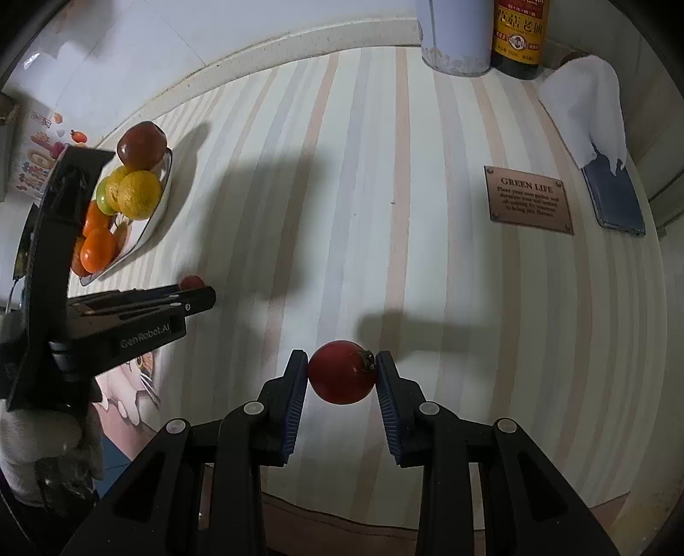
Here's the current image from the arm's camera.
[request] Estimate how far from the lens the spot at pixel [363, 249] is. Answer in meters. No need to be exact.
[reply] 0.18 m.
[request] Estimate how far from the lens the spot at pixel [283, 342] is. Answer in meters. No need to be exact.
[reply] 0.18 m.
[request] Estimate how far from the lens the spot at pixel [509, 284] is. Answer in meters. No need to be exact.
[reply] 0.15 m.
[request] Estimate how far from the lens the spot at pixel [362, 512] is. Answer in meters. No need to be exact.
[reply] 0.14 m.
